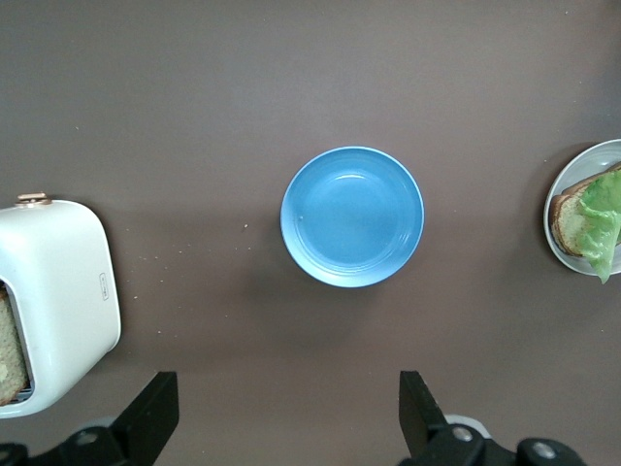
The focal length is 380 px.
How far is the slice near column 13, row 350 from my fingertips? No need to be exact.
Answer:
Distance from the claw tips to the slice near column 13, row 350 is estimated at 38 centimeters.
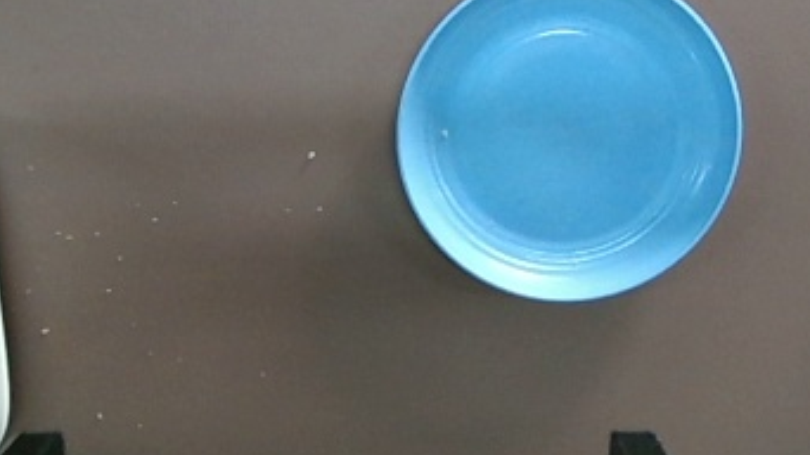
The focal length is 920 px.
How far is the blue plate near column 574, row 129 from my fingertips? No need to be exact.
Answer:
Distance from the claw tips to the blue plate is estimated at 40 centimeters.
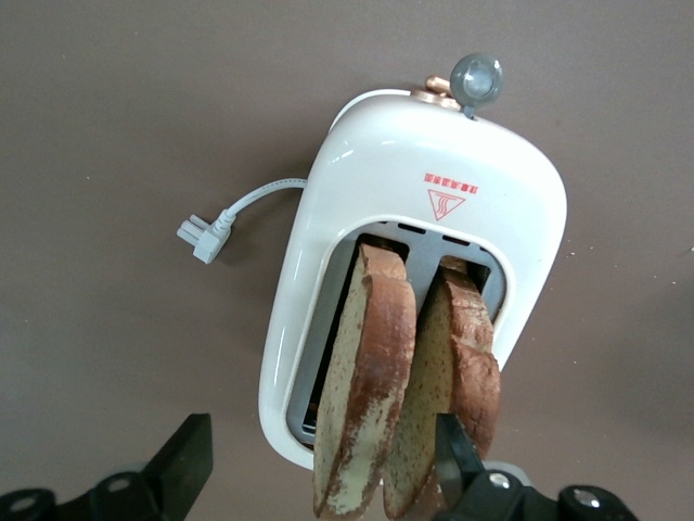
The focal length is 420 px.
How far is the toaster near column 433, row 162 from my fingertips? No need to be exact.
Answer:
Distance from the claw tips to the toaster near column 433, row 162 is estimated at 12 centimeters.
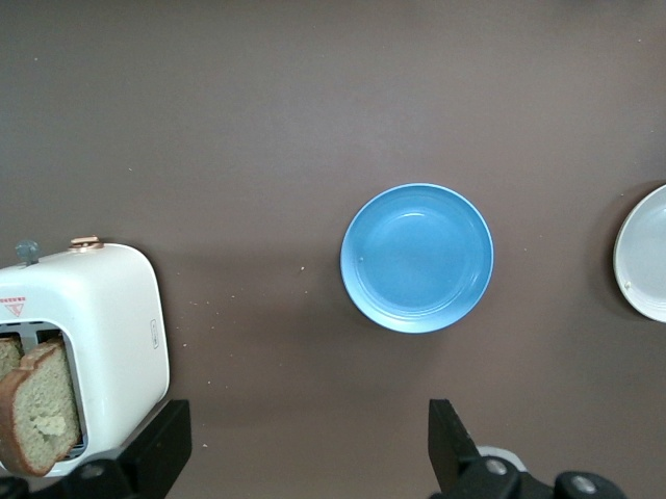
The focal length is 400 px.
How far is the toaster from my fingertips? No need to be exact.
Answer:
Distance from the claw tips to the toaster is estimated at 33 centimeters.
